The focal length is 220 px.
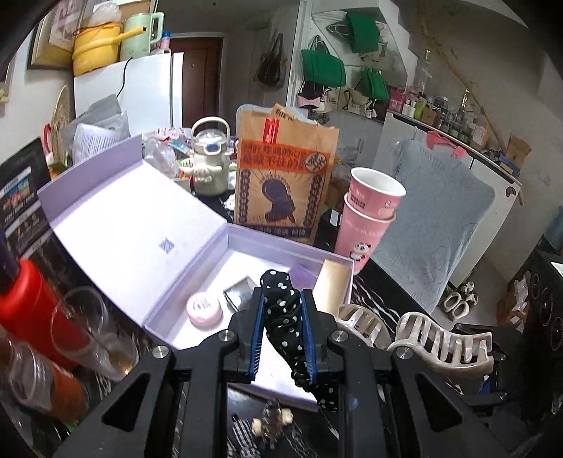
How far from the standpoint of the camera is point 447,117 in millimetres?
1020

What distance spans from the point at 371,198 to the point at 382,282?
186 mm

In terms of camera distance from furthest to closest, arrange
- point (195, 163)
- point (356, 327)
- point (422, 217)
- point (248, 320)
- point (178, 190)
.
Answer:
point (422, 217)
point (195, 163)
point (178, 190)
point (356, 327)
point (248, 320)

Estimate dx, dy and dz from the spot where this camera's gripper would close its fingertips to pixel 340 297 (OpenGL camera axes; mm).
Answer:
(82, -46, -152)

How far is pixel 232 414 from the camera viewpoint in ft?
0.611

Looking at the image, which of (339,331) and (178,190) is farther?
(178,190)

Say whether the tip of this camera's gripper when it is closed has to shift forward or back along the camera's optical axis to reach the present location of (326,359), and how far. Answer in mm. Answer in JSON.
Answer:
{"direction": "back", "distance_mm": 61}

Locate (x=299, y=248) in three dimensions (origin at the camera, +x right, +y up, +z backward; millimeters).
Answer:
(30, -15, -348)

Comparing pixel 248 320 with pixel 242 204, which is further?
pixel 242 204

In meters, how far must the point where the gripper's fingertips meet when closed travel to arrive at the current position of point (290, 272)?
0.215

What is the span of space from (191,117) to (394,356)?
402.2 centimetres

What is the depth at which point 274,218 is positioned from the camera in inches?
14.72

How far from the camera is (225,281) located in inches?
13.26

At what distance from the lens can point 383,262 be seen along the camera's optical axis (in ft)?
2.638

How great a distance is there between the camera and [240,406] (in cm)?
19.6

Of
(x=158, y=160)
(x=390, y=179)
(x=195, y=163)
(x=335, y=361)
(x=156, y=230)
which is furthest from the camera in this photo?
(x=195, y=163)

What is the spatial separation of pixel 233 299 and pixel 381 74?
8.975ft

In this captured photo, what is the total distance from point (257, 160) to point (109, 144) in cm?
37.0

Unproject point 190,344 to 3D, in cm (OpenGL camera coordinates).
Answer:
(-12.1, -14.2, -24.7)

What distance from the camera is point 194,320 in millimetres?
258

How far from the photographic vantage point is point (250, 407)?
0.648 ft

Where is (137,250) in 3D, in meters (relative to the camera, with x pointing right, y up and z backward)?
(-0.195, -0.016, -0.246)

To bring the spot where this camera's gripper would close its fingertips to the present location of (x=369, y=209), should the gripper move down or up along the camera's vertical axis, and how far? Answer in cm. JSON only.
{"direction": "up", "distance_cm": 7.6}

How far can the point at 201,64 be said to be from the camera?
2.563 m

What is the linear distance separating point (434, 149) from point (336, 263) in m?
1.334

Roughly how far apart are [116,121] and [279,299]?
1.887 ft

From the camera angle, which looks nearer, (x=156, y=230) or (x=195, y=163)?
(x=156, y=230)
